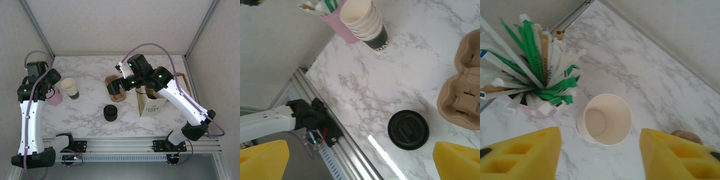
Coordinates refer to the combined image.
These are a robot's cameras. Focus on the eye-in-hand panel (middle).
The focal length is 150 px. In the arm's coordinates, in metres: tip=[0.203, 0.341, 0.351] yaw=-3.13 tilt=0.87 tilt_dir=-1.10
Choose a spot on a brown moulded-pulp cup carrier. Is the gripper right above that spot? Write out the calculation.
Brown moulded-pulp cup carrier: at (465, 97)
Going straight down, the gripper lands at: (419, 143)
Error right in the image ≈ 0.104 m
Error up in the image ≈ 0.099 m
Image right, in the arm's axes = (cos(yaw), sin(yaw)) = (cos(-3.13), sin(-3.13)) = (-1.000, -0.012)
Image up, in the arm's axes = (-sin(yaw), cos(yaw)) = (0.012, -1.000)
Move = error right * image right + error up * image up = 0.104 * (-1.000, -0.012) + 0.099 * (0.012, -1.000) = (-0.103, -0.100) m
Goal = tip + move = (0.203, 0.341) + (-0.103, -0.100) = (0.100, 0.241) m
Distance to move = sqrt((-0.103)^2 + (-0.100)^2) = 0.144 m
Lined up (within 0.02 m)? 0.144 >= 0.02, so no
